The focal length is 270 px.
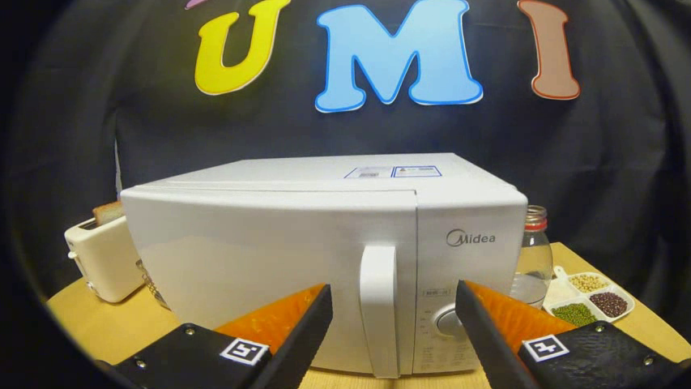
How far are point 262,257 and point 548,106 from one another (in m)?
0.588

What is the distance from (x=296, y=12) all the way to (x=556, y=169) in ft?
2.459

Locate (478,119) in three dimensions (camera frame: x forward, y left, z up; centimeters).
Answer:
(46.1, -26.0, 17.2)

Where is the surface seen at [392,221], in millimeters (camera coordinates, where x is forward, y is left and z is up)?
(153, -27, -18)

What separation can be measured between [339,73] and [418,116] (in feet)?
0.663

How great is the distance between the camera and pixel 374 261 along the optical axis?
152 mm

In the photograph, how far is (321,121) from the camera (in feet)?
1.827

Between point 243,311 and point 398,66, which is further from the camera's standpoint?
point 398,66

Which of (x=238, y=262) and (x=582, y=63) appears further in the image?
(x=582, y=63)

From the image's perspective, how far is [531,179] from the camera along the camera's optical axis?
455 mm

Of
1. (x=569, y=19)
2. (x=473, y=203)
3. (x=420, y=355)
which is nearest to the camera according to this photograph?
(x=473, y=203)

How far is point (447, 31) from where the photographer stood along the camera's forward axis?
42.5 cm

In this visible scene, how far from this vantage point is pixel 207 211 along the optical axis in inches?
7.05

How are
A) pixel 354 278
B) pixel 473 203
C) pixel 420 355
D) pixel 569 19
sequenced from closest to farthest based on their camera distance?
pixel 473 203, pixel 354 278, pixel 420 355, pixel 569 19

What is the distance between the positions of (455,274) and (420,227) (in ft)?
0.157

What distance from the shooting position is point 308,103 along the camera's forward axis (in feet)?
1.817

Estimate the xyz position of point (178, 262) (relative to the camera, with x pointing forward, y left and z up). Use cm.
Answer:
(20.9, 16.2, -7.4)

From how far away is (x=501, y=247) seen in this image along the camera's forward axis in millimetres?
145

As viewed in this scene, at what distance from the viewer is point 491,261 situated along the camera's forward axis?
0.490 feet

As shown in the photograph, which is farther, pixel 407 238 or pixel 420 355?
pixel 420 355

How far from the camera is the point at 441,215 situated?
0.147 metres

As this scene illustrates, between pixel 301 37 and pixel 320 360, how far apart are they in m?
0.684

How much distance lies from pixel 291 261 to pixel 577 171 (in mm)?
590
